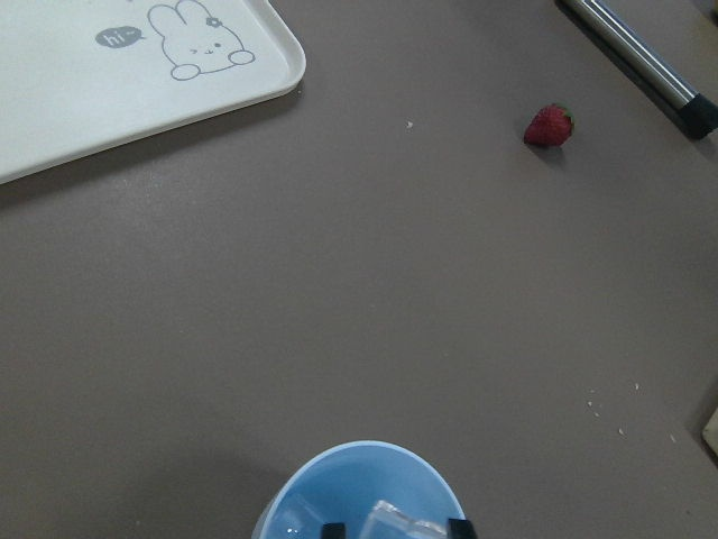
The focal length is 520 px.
Given the point at 95,477 and the point at 488,101, the farther one from the lens is the point at 488,101.
The real-world distance between the point at 158,286 and the point at 571,440 is approximately 252 millimeters.
For the point at 12,273 versus the point at 86,87, the deeper object is the point at 86,87.
Comparing the point at 158,286 with the point at 571,440, the nearer to the camera is the point at 158,286.
Relative to the camera, the point at 511,454 sits at a depth of 295 millimeters.
